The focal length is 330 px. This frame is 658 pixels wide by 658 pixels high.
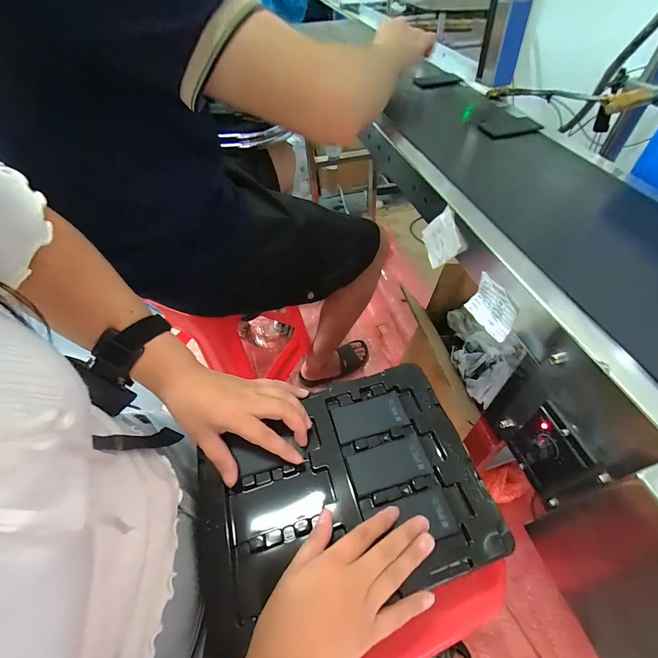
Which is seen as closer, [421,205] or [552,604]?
[421,205]

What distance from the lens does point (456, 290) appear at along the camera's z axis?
85.2cm

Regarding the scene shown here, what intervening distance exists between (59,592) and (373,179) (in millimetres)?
1828

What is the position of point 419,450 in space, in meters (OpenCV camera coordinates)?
(0.100, 0.133, 0.349)

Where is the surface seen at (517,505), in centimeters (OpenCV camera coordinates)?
(46.8, 43.6, 76.5)

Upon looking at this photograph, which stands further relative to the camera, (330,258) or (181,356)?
(330,258)

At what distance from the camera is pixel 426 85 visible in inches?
26.07

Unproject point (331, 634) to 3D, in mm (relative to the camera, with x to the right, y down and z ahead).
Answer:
(3, 229, 238)

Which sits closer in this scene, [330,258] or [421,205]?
[421,205]

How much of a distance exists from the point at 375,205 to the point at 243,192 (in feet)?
4.247

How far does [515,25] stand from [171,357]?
0.768 m

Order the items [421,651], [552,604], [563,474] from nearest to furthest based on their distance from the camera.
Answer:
[563,474]
[421,651]
[552,604]

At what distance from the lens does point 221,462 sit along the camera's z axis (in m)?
0.333

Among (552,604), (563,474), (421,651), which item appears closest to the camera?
(563,474)

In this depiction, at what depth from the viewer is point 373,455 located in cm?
35.1

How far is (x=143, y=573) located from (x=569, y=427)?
354 millimetres

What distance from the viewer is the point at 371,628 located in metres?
0.245

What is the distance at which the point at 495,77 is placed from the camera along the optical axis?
728 mm

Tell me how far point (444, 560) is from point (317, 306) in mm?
1101

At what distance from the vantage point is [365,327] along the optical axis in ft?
3.987

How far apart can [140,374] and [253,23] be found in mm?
357

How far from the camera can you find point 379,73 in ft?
1.569

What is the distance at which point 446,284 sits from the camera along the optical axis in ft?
2.784
